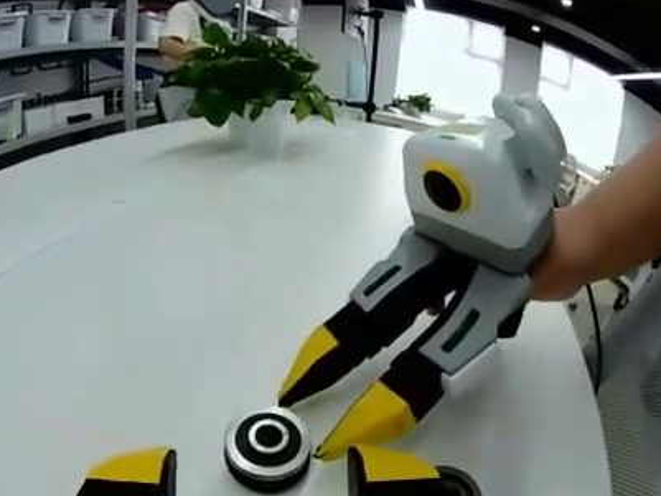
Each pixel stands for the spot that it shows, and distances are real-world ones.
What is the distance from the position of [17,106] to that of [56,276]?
6.700 feet

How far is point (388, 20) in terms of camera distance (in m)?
4.812

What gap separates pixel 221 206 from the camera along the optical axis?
0.439 metres

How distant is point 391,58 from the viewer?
16.413ft

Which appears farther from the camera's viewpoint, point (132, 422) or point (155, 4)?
point (155, 4)

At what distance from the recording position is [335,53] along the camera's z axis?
493.9 cm

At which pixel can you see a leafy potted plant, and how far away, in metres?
(246,74), 0.655 metres

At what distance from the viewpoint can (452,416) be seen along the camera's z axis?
194 mm

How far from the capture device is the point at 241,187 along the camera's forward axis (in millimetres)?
520

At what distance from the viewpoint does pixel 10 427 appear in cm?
11.6

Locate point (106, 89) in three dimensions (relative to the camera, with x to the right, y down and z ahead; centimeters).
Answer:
(-169.6, -133.9, 216.0)

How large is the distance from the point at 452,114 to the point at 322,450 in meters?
5.750

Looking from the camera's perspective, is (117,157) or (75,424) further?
(117,157)

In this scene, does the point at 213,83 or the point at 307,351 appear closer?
the point at 307,351

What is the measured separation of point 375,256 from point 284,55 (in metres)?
0.556

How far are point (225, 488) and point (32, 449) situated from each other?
11.3 centimetres

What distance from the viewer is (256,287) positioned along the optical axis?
0.940ft

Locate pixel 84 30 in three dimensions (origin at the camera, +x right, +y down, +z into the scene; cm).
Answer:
(-137.6, -139.9, 141.5)
